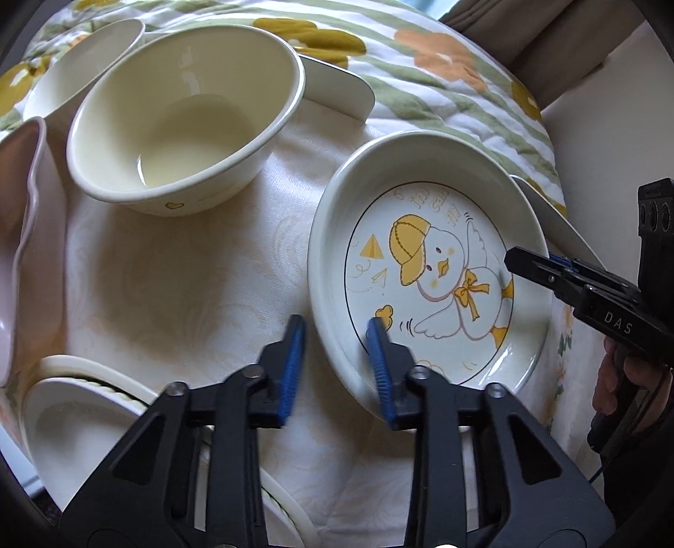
What's the depth of the spot at <331, 168> in this frame in metres?
=> approx. 0.142 m
I'd like to know which is nearer the camera: the spot at <383, 372> or the spot at <393, 320>.
=> the spot at <383, 372>
Estimate the distance between the camera and the spot at <454, 289>. In metres, please.
=> approx. 0.145 m
I'd like the distance from the camera to the spot at <381, 78>. In metres, please.
=> approx. 0.409 m
Please tell me whether the spot at <372, 401> or the spot at <478, 244> is farther from the camera.
=> the spot at <478, 244>
How much is the distance from the spot at <454, 289> to the spot at <381, 78> in metres?
=> approx. 0.451 m
